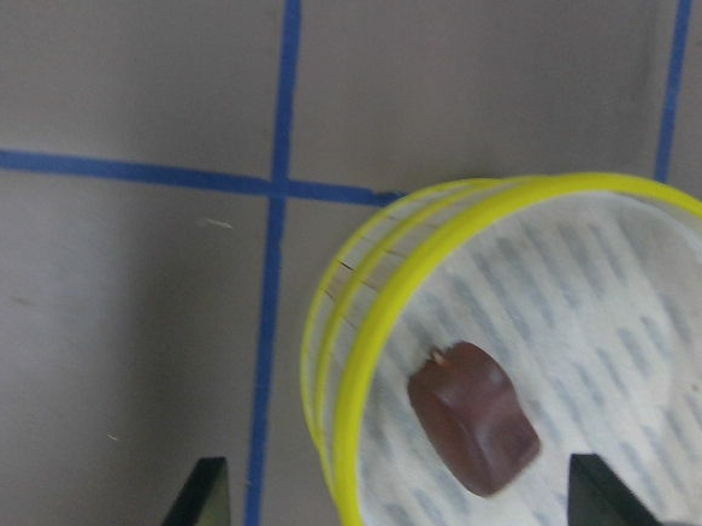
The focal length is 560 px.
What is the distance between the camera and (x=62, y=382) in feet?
1.013

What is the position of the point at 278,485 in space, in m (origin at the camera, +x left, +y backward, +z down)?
(0.044, -0.339, 0.136)

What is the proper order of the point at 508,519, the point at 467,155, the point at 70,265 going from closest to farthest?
the point at 508,519 < the point at 70,265 < the point at 467,155

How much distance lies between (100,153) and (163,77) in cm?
5.2

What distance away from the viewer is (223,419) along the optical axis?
1.075ft

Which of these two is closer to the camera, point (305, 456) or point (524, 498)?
point (524, 498)

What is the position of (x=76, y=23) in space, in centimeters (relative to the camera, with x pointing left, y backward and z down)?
(14.1, -28.7, -12.3)

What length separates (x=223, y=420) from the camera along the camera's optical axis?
32.8cm

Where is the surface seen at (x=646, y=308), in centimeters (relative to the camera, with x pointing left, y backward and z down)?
(-14.4, -27.1, 2.2)

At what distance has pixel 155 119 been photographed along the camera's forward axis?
0.300 m

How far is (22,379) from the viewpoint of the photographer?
1.000ft

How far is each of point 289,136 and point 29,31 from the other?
5.53 inches

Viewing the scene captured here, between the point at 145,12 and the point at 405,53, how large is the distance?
142 millimetres

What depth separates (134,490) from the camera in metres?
0.323

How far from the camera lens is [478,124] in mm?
333

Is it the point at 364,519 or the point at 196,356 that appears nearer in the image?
the point at 364,519

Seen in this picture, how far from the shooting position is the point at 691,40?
35.3 cm

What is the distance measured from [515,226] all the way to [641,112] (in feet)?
0.560

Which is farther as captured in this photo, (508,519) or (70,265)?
(70,265)

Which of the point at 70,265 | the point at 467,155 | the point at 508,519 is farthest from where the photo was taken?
the point at 467,155

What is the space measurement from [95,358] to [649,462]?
0.300 meters

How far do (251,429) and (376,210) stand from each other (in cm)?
15.0

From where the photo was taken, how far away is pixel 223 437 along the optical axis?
329 millimetres
